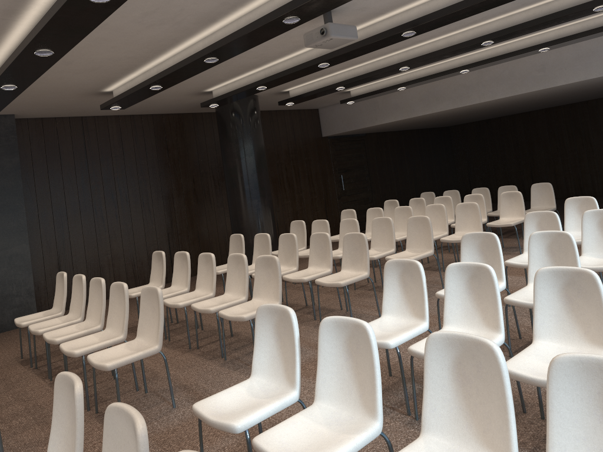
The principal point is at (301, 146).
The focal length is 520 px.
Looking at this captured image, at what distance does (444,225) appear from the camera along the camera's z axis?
7701 mm

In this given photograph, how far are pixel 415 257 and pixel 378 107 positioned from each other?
18.0 feet

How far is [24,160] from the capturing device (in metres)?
8.21

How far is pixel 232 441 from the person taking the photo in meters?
3.32

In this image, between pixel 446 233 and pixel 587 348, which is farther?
pixel 446 233

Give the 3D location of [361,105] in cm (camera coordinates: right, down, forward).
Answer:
(133, -92, 1151)

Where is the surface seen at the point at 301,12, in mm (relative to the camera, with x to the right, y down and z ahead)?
(-2, -1075, 4148)

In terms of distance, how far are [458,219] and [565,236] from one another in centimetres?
345

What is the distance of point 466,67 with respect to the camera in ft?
27.0

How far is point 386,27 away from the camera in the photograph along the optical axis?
5520mm

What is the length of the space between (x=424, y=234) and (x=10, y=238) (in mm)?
5938

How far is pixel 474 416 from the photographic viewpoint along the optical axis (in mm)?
2058

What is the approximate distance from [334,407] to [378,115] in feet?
29.4

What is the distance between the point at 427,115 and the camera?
34.8 feet

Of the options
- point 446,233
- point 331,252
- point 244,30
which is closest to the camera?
point 244,30

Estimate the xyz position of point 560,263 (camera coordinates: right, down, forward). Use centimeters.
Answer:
(207, 94, 413)

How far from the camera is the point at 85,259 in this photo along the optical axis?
28.3 feet

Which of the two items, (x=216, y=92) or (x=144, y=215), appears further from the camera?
(x=144, y=215)

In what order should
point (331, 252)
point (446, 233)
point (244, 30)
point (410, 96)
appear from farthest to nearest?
point (410, 96) > point (446, 233) > point (331, 252) > point (244, 30)

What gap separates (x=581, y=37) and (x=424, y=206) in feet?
12.7

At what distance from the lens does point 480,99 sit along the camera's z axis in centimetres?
935

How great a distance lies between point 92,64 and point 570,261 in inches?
198
